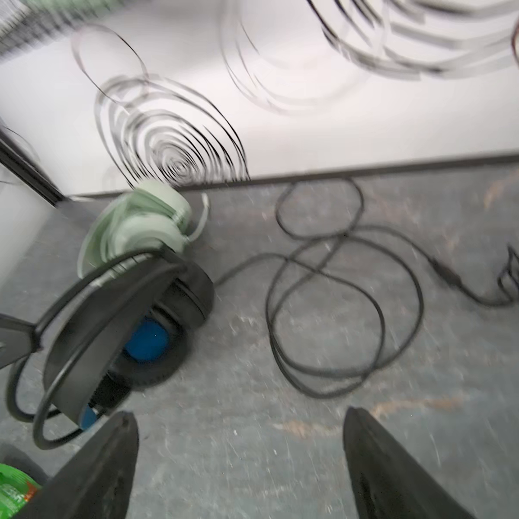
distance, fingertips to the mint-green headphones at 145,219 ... 14.0 inches
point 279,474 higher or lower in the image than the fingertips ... lower
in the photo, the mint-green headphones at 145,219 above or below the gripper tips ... above
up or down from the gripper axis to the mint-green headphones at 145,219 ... down
